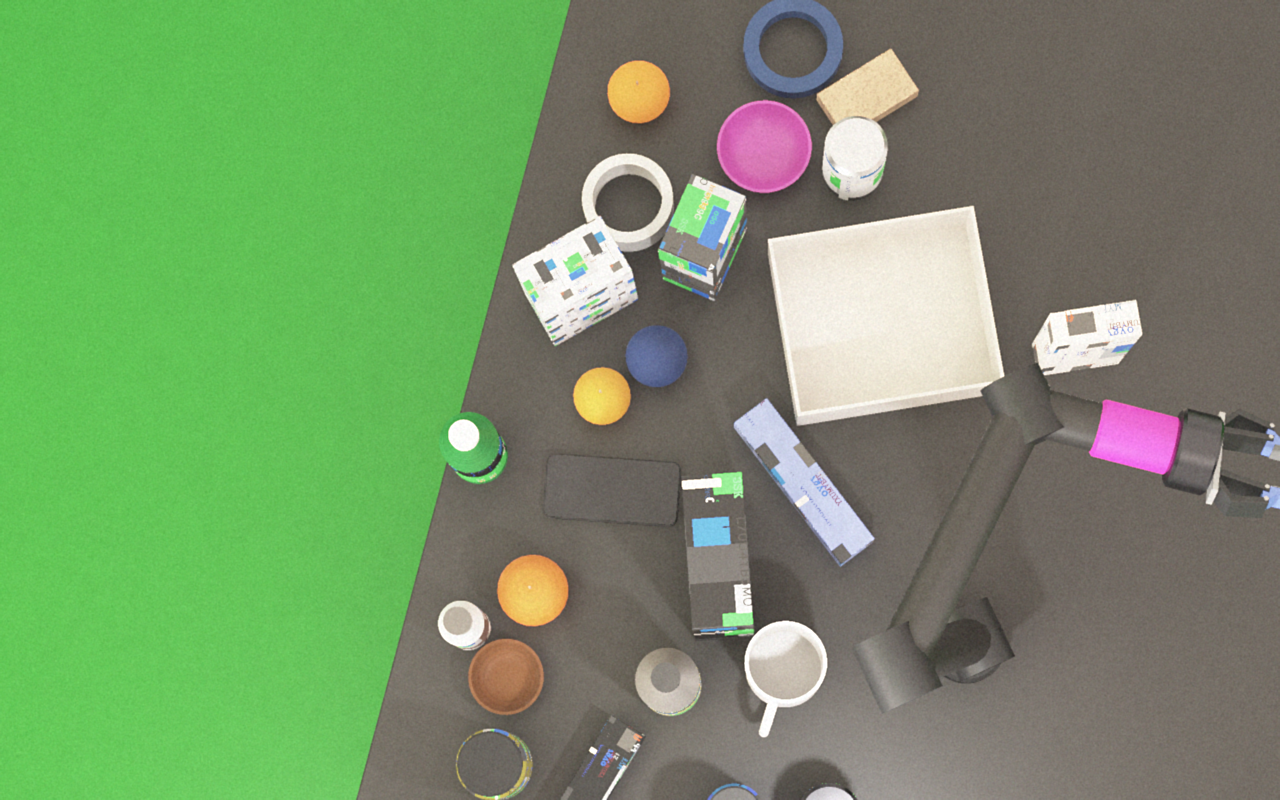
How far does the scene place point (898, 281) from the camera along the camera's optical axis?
9.572 feet

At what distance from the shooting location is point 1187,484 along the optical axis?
2.528 metres

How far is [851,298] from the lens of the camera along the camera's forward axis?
2917 millimetres

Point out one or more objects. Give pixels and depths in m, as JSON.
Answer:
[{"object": "bin", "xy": [884, 315], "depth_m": 2.912}, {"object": "box", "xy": [1087, 337], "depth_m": 2.715}]

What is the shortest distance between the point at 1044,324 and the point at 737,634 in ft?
1.493

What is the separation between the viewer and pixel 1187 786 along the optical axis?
2.826m

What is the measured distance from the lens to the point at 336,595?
3699 millimetres

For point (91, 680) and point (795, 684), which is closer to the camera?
point (795, 684)

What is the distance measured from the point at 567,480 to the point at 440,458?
851 millimetres

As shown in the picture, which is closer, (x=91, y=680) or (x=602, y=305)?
(x=602, y=305)

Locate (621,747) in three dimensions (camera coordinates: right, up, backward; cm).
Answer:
(-1.9, -36.6, -281.9)

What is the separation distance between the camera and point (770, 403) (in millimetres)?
2867

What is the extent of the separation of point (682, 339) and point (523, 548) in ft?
0.932

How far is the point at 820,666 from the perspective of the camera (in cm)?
285.7

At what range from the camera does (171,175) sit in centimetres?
380.0

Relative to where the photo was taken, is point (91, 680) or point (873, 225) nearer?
point (873, 225)

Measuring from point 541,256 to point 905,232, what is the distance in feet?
1.376

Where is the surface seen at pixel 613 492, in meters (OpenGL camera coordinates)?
(-0.029, -0.100, -2.891)
